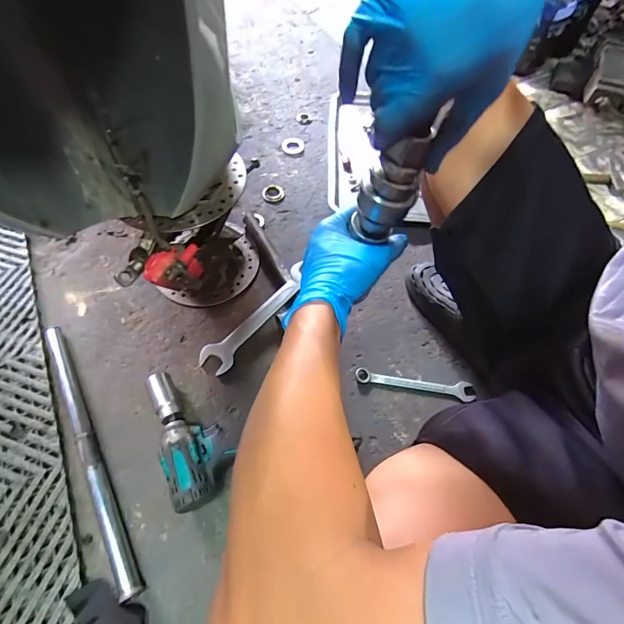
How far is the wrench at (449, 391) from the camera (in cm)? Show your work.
Edges: (355, 377), (475, 393)
True span parallel to the image plane ≈ 21.5 cm
Span in the image = √((475 − 355)² + (393 − 377)²) = 121 px
Focal length ≈ 360 px
Distance = focal length × true span ÷ span in the image = 360 × 21.5 ÷ 121 = 64.0 cm
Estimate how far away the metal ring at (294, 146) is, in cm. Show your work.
Edges: (280, 146), (304, 146)
True span parallel to the image plane ≈ 6.1 cm
Span in the image = 304 − 280 = 24 px
Distance = focal length × true span ÷ span in the image = 360 × 6.1 ÷ 24 = 91.5 cm
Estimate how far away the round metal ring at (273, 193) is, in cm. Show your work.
Edges: (261, 194), (284, 194)
True span parallel to the image plane ≈ 5.4 cm
Span in the image = 284 − 261 = 23 px
Distance = focal length × true span ÷ span in the image = 360 × 5.4 ÷ 23 = 84.5 cm
